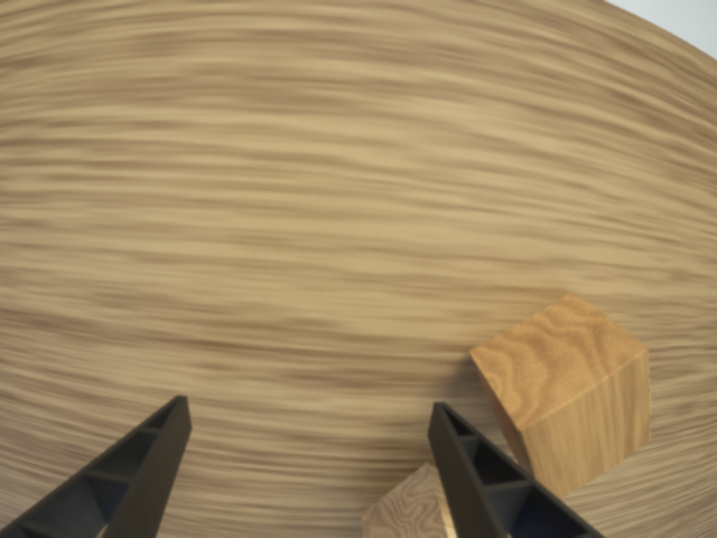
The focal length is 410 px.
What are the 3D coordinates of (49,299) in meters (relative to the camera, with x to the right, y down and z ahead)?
(-0.081, 0.008, 0.087)

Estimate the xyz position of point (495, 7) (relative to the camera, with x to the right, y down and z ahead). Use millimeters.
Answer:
(32, -59, 77)

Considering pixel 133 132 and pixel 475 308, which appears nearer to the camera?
pixel 133 132

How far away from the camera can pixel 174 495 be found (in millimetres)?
112

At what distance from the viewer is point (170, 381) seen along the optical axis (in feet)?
0.321

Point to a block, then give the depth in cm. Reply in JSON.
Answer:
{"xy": [567, 392], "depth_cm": 7.3}

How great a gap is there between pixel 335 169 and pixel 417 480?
0.298 feet

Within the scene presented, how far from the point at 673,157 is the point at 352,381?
0.111 meters

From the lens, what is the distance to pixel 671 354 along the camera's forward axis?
0.114 meters

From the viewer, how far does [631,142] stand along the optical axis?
90 mm

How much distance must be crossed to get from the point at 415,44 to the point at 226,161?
4.8 centimetres

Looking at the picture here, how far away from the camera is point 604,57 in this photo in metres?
0.082

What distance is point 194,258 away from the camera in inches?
3.48

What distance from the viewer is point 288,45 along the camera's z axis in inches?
3.00

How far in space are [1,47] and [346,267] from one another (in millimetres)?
107

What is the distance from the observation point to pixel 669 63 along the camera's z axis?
0.083 meters
